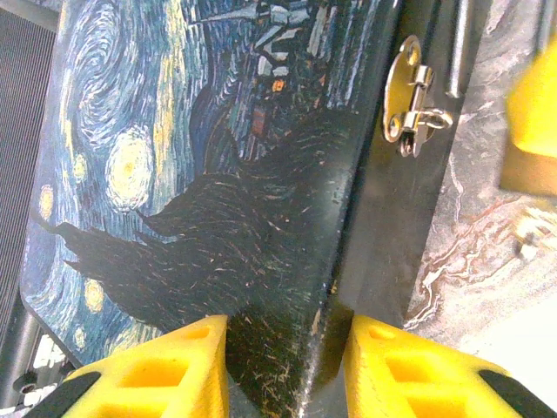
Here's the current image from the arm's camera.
<question>depth of the surface at (298, 249)
Don't use digits.</question>
<answer>eight centimetres</answer>
<question>how far the surface at (199, 63) from the surface at (247, 23)
Don't use digits.</question>
<answer>two centimetres</answer>
<question>Tell me how far into the scene the surface at (199, 63) sits, measured from the camera. Don't use digits.</question>
<answer>ten centimetres</answer>
<question>What's the distance to the surface at (144, 87) from the camera position? Don't use digits.</question>
<answer>twelve centimetres</answer>
